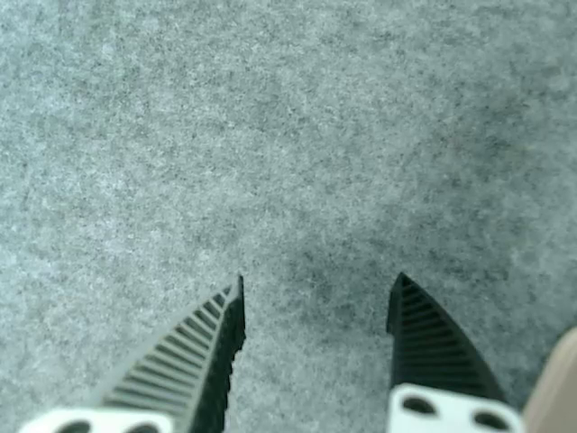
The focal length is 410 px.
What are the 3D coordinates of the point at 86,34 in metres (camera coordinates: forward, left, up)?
(0.133, 0.063, 0.057)

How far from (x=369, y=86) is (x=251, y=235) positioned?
0.059 meters

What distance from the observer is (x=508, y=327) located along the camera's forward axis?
126 millimetres

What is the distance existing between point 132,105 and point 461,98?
4.05 inches

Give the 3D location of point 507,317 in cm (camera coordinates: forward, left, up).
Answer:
(12.6, -6.9, -3.2)

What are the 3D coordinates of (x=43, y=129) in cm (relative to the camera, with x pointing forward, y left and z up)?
(13.5, 7.7, 2.7)

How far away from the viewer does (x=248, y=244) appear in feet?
0.426

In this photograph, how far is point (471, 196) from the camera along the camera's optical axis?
0.412ft

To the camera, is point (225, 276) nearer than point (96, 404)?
No

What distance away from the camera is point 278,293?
12.9cm

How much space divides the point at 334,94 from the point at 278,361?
8.5 centimetres

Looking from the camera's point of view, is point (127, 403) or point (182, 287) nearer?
point (127, 403)

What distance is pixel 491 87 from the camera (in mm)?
125

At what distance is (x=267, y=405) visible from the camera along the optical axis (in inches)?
5.10

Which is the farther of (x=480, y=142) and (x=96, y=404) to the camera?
(x=480, y=142)

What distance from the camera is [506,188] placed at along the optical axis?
0.125m

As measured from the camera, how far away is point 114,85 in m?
0.133

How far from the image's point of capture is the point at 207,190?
131 millimetres

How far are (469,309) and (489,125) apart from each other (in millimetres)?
56

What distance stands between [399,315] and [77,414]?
71 mm

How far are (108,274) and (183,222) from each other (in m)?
0.030
